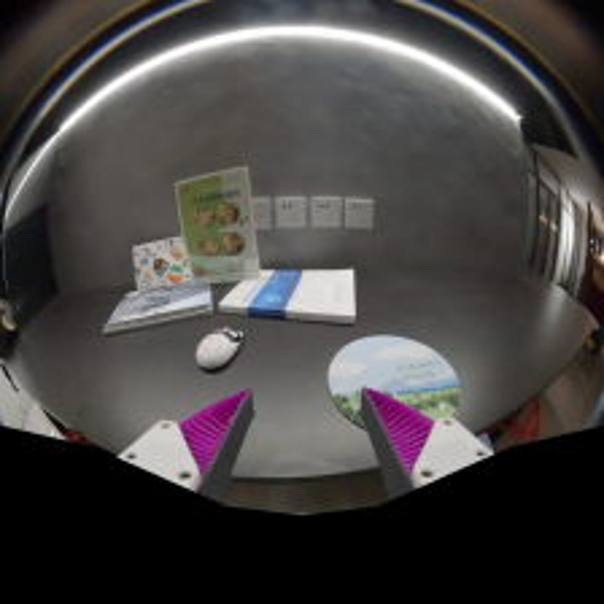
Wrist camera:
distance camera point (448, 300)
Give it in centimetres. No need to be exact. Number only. 56
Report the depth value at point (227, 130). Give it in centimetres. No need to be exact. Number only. 53
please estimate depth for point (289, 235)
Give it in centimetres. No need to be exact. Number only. 69
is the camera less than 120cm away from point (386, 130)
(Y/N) Y
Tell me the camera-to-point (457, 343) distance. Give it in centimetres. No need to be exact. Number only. 39
